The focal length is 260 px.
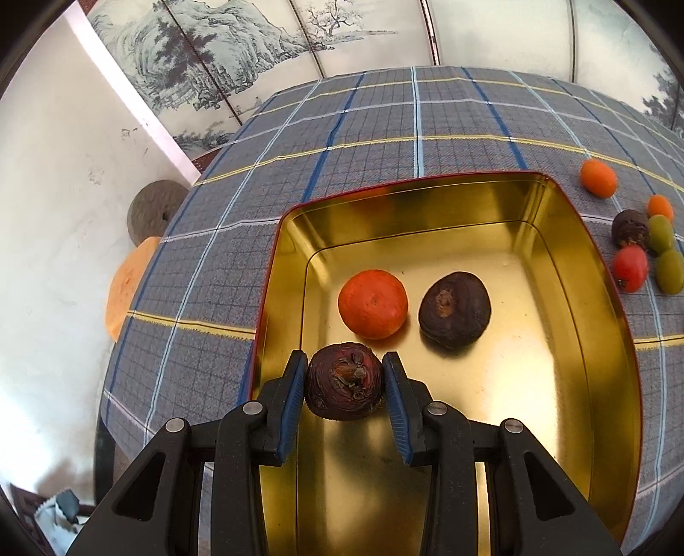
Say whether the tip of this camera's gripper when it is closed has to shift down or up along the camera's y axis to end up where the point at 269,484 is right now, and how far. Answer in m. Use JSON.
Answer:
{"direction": "down", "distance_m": 0.058}

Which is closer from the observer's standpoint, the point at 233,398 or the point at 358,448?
the point at 358,448

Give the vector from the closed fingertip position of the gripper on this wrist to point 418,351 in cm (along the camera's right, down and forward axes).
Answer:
(4.3, 0.0, 1.3)

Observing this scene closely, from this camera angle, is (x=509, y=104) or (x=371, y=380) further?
(x=509, y=104)

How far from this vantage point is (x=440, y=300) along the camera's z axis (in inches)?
5.05

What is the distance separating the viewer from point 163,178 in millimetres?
1230

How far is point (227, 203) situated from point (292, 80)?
97.1 cm

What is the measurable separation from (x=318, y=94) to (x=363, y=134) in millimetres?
238

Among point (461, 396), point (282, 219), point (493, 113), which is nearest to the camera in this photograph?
point (461, 396)

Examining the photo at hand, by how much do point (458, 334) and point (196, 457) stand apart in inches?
4.78

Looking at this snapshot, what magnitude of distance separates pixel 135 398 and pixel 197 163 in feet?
5.328

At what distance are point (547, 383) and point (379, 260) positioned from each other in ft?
0.445

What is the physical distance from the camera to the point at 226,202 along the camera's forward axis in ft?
0.928

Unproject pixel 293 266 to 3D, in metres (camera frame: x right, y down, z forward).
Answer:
(-0.031, -0.014, 0.159)

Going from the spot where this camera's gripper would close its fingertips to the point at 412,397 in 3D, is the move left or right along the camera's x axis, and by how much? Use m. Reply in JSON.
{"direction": "right", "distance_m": 0.023}

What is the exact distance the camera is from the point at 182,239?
0.278 m

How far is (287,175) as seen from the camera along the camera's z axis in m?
0.268

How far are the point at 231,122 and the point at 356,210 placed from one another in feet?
4.418

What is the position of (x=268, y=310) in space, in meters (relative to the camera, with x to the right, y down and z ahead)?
(-0.037, 0.010, 0.128)

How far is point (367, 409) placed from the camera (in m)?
0.101

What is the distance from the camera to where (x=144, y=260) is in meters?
0.615

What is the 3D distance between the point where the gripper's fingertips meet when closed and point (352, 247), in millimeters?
86

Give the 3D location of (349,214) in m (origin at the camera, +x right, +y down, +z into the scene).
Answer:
(0.004, -0.047, 0.160)

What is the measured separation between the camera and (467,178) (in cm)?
13.0

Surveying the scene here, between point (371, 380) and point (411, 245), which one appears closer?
point (371, 380)

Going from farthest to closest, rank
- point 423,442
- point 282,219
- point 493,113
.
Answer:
point 493,113
point 282,219
point 423,442

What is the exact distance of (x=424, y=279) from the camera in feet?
0.531
